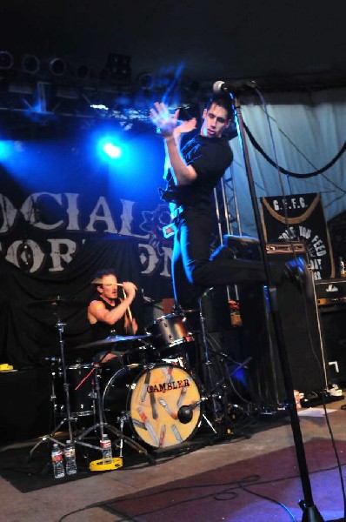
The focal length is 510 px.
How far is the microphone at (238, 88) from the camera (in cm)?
227.3
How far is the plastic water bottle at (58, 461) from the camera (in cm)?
367.0
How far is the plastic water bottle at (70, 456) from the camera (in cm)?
374.0
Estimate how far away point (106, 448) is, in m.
3.767
